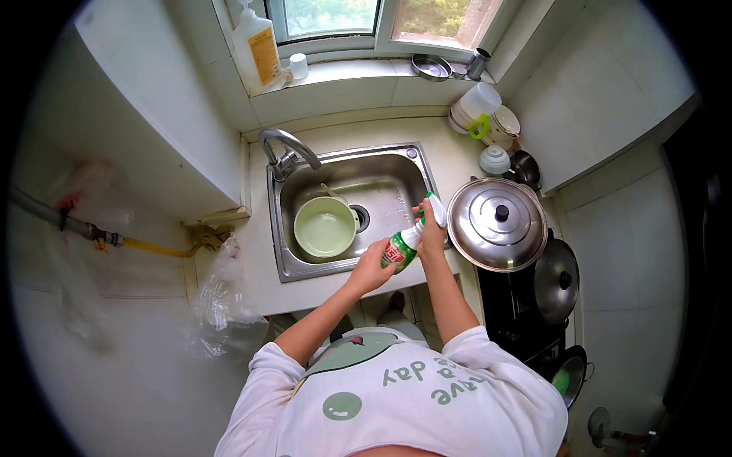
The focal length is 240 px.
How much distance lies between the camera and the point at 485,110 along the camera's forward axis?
1.976 ft

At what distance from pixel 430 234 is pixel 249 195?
55.5 centimetres

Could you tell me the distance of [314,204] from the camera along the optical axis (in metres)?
0.970

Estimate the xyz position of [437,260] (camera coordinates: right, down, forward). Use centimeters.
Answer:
(14.2, 5.3, 43.8)

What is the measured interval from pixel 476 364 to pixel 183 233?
0.829 meters

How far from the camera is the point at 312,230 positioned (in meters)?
0.855

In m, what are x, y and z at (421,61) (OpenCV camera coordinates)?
(0.186, -0.565, 0.600)

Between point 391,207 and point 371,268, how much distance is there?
48.2 cm

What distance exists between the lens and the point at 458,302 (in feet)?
1.330

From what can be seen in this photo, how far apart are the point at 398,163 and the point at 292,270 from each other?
0.483m

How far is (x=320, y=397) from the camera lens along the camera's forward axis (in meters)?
0.216

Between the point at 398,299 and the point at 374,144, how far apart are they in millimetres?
927

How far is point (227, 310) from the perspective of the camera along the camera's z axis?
424mm

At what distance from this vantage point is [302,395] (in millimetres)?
223

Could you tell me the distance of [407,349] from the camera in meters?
0.289

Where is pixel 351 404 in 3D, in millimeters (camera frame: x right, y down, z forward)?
(-14, 183, 200)

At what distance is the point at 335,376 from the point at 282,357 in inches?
4.49

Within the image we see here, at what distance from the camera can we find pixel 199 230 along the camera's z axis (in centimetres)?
61.0
